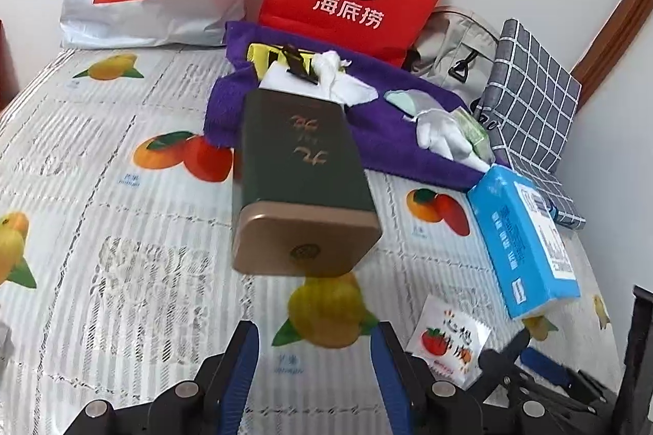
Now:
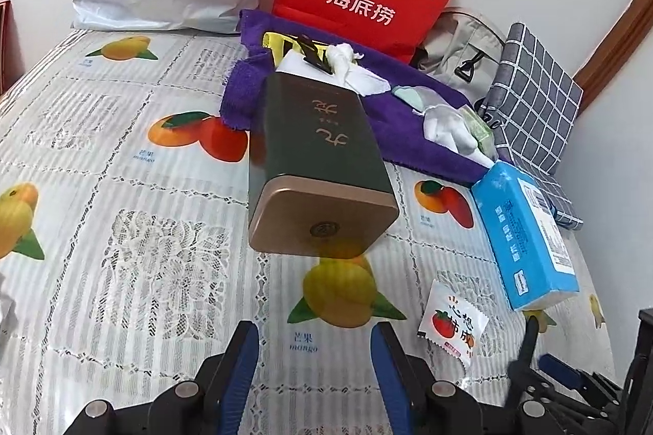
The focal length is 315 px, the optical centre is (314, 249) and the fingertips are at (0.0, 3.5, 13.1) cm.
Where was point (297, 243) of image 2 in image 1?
[281, 265]
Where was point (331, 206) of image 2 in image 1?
[309, 229]
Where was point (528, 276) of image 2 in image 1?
[526, 284]
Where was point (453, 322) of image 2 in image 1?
[446, 338]
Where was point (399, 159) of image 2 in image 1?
[390, 168]
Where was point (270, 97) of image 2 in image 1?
[248, 116]
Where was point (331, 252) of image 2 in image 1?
[316, 272]
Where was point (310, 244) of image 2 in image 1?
[294, 265]
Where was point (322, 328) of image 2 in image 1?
[307, 350]
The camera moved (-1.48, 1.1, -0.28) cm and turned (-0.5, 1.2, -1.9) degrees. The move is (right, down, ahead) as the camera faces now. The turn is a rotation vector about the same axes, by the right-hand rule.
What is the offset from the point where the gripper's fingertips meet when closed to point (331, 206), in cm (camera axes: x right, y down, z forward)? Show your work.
Match in image 1: (309, 229)
Lens distortion: small
With the camera's turn undone = (309, 229) rotated by (0.5, -1.2, 1.9) degrees = (303, 226)
Disparity in x = 303 - 331 = -28 px
Pixels from centre = 303 - 314 = -11 px
Depth = (focal length * move right - pixels from centre * move ahead) / disparity = (315 * (-1.48) - (-11) * (-0.28)) / (-28) = (-466.2 - 3.08) / (-28) = -469.28 / (-28) = 16.8 cm
Right of the camera = (x - centre x) * depth / focal length = (331 - 314) * 16.8 / 315 = 0.9 cm
Down from the camera = (y - centre y) * depth / focal length = (206 - 249) * 16.8 / 315 = -2.3 cm
Offset = (right, down, depth) - fingertips = (0.9, -2.3, 16.8) - (0.0, 3.5, 13.1) = (0.9, -5.8, 3.7) cm
Would the fingertips close on that exact spot? no
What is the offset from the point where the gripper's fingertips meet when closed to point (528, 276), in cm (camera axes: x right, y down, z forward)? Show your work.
Match in image 1: (526, 284)
Lens distortion: too large to triangulate
Depth by eye ~ 25.1 cm
Right of the camera ~ 20.6 cm
Down from the camera ~ 2.6 cm
Offset = (right, down, depth) - fingertips = (20.6, 2.6, 25.1) - (0.0, 3.5, 13.1) = (20.6, -0.9, 12.0) cm
Would the fingertips close on that exact spot? no
